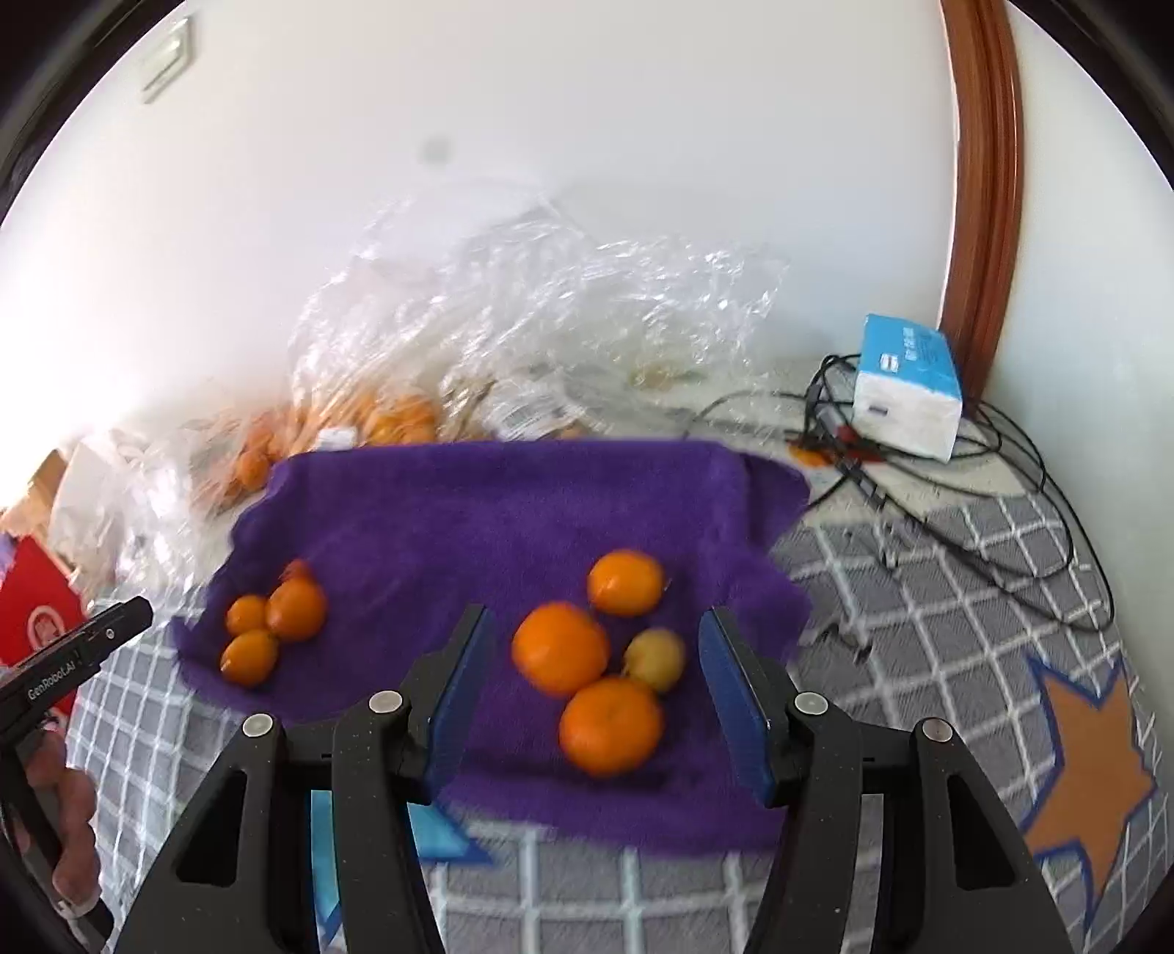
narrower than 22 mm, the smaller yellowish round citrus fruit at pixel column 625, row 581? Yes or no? No.
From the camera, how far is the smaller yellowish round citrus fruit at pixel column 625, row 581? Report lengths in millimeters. 213 mm.
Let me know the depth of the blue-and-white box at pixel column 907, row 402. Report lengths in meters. 0.266 m.
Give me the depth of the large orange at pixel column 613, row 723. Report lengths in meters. 0.161 m.
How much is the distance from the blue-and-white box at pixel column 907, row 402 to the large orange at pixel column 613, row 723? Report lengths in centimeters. 28.9 cm.
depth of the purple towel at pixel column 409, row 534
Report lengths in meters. 0.285 m.
